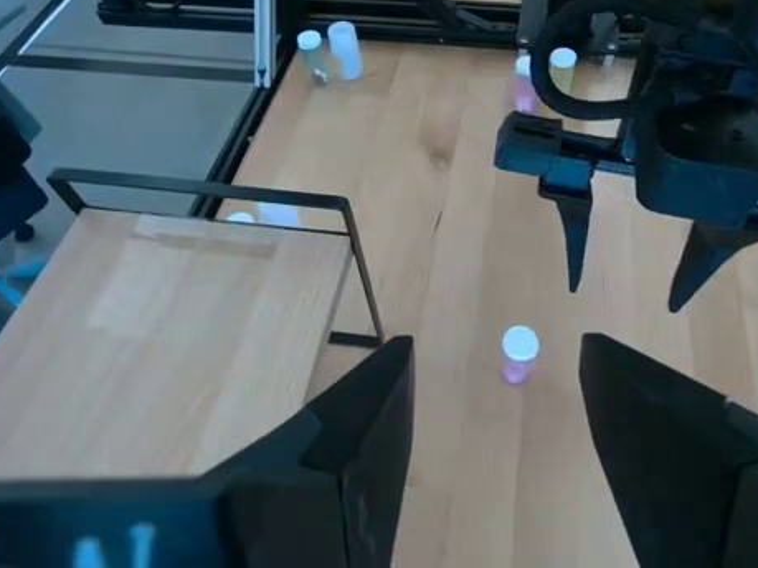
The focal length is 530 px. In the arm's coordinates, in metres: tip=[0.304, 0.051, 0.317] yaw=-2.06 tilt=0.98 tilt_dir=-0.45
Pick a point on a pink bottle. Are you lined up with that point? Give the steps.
Pink bottle: pixel (519, 337)
Going straight down, the gripper lands at: (487, 561)
Error right in the image ≈ 0.028 m
Error up in the image ≈ 0.144 m
Image right, in the arm's axes = (cos(yaw), sin(yaw)) = (cos(-2.06), sin(-2.06)) = (-0.470, -0.883)
Image up, in the arm's axes = (-sin(yaw), cos(yaw)) = (0.883, -0.470)
Move = error right * image right + error up * image up = 0.028 * (-0.470, -0.883) + 0.144 * (0.883, -0.470) = (0.114, -0.092) m
Goal = tip + move = (0.304, 0.051) + (0.114, -0.092) = (0.418, -0.041) m
Distance to move = sqrt(0.114^2 + (-0.092)^2) = 0.146 m
Lined up (within 0.02 m)? 0.146 >= 0.02, so no
